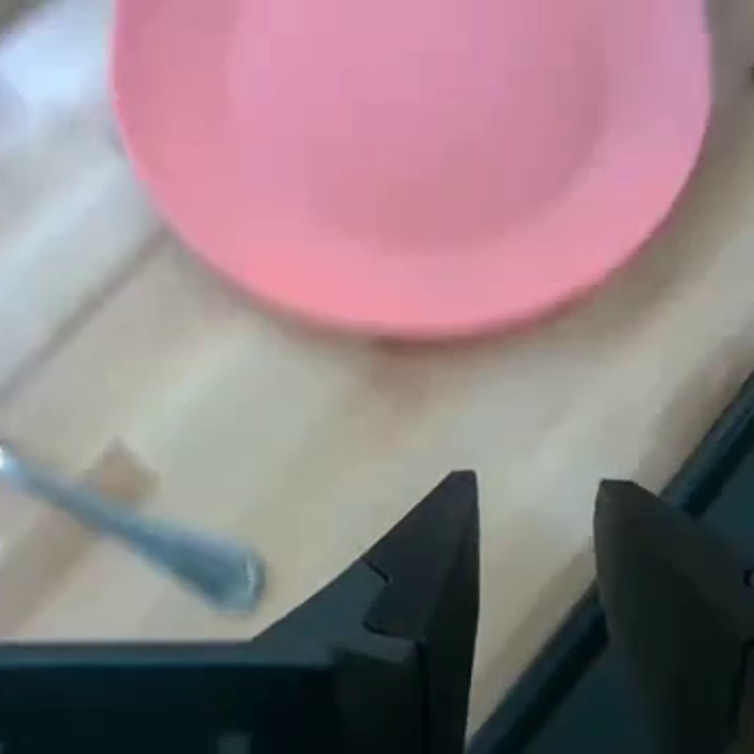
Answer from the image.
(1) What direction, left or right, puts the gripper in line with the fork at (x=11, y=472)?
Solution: left
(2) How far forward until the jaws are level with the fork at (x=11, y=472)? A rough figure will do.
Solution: ~5 in
